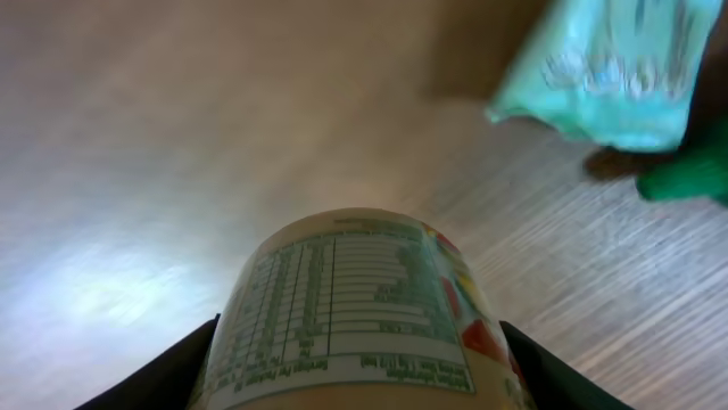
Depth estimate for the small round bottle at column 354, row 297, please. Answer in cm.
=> 7.0
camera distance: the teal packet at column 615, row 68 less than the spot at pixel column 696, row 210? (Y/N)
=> Y
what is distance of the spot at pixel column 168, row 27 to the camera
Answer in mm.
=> 156
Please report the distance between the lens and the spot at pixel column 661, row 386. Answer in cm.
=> 18.9
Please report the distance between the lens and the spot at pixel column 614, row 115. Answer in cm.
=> 13.3
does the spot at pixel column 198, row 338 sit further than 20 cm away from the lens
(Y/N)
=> N
